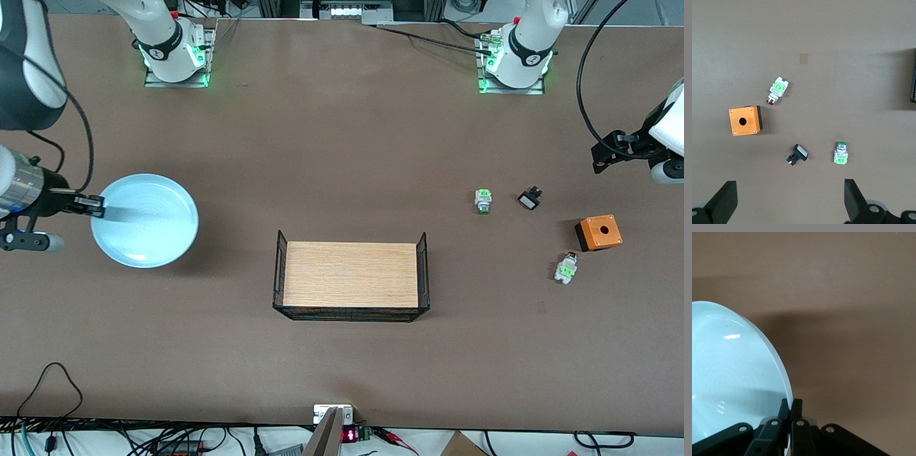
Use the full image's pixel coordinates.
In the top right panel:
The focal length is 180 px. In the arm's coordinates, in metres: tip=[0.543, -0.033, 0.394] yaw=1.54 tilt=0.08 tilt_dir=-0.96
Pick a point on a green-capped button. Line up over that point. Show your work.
Green-capped button: pixel (840, 153)
Spot straight below the gripper: (808, 116)
Error right in the image ≈ 0.095 m
Error up in the image ≈ -0.108 m
Image right, in the arm's axes = (cos(yaw), sin(yaw)) = (cos(1.54), sin(1.54)) = (0.031, 1.000)
Image up, in the arm's axes = (-sin(yaw), cos(yaw)) = (-1.000, 0.031)
Move = error right × image right + error up × image up = 0.095 × (0.031, 1.000) + (-0.108) × (-1.000, 0.031) = (0.111, 0.092) m
New position = tip + move = (0.543, -0.033) + (0.111, 0.092) = (0.654, 0.059) m
Length of the move = √(0.111² + 0.092²) = 0.144 m
Lined up before moving (within 0.02 m)? 0.144 ≥ 0.02, so no
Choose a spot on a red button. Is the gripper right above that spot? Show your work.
Red button: pixel (777, 89)
Spot straight below the gripper: (808, 116)
Error right in the image ≈ -0.090 m
Error up in the image ≈ 0.086 m
Image right, in the arm's axes = (cos(yaw), sin(yaw)) = (cos(1.54), sin(1.54)) = (0.031, 1.000)
Image up, in the arm's axes = (-sin(yaw), cos(yaw)) = (-1.000, 0.031)
Move = error right × image right + error up × image up = -0.090 × (0.031, 1.000) + 0.086 × (-1.000, 0.031) = (-0.089, -0.087) m
New position = tip + move = (0.543, -0.033) + (-0.089, -0.087) = (0.454, -0.120) m
Length of the move = √((-0.089)² + (-0.087)²) = 0.124 m
Lined up (within 0.02 m)? 0.124 ≥ 0.02, so no
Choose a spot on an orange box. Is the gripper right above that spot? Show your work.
Orange box: pixel (745, 120)
Spot straight below the gripper: (808, 116)
Error right in the image ≈ -0.180 m
Error up in the image ≈ -0.002 m
Image right, in the arm's axes = (cos(yaw), sin(yaw)) = (cos(1.54), sin(1.54)) = (0.031, 1.000)
Image up, in the arm's axes = (-sin(yaw), cos(yaw)) = (-1.000, 0.031)
Move = error right × image right + error up × image up = -0.180 × (0.031, 1.000) + (-0.002) × (-1.000, 0.031) = (-0.004, -0.180) m
New position = tip + move = (0.543, -0.033) + (-0.004, -0.180) = (0.539, -0.213) m
Length of the move = √((-0.004)² + (-0.180)²) = 0.180 m
Lined up (within 0.02 m)? 0.180 ≥ 0.02, so no
